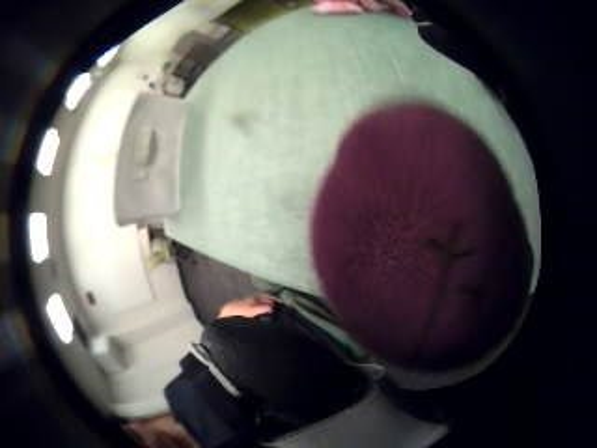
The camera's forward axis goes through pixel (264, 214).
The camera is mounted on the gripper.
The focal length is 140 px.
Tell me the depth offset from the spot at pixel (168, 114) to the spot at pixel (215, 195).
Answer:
-4.9 centimetres
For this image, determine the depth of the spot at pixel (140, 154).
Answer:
22.0 centimetres
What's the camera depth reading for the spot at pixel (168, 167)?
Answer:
26.9 centimetres
